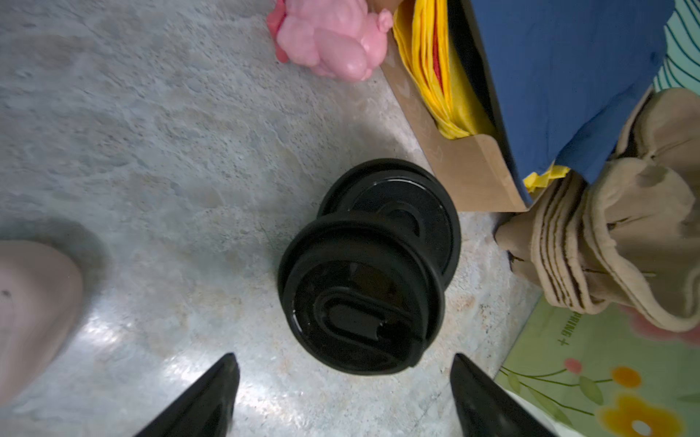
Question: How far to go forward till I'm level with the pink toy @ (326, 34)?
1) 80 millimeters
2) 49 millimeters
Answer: 1) 80 millimeters

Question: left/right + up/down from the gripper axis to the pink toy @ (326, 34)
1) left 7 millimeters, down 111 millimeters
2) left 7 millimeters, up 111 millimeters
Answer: 2) left 7 millimeters, up 111 millimeters

